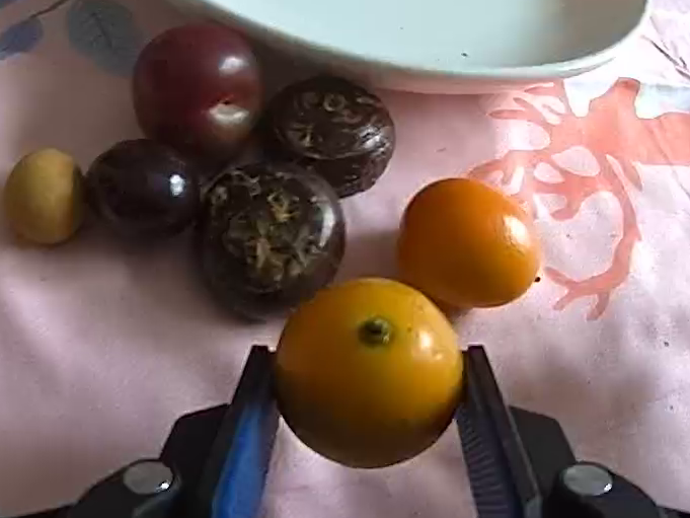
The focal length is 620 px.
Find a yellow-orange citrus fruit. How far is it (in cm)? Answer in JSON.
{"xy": [367, 370], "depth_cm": 10.1}
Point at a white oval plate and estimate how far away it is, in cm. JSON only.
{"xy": [386, 15], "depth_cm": 23.1}
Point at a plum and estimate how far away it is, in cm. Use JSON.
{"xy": [195, 87], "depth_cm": 16.1}
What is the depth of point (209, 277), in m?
0.15
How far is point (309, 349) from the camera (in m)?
0.10
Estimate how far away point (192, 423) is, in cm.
9.3
